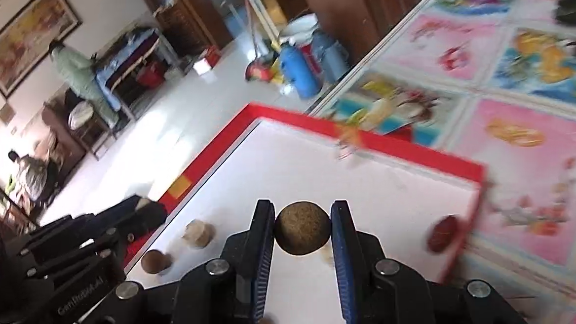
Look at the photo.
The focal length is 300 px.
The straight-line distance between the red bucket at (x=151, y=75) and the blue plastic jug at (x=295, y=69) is 272.2 cm.
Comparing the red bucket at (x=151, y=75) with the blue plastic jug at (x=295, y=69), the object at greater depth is the red bucket.
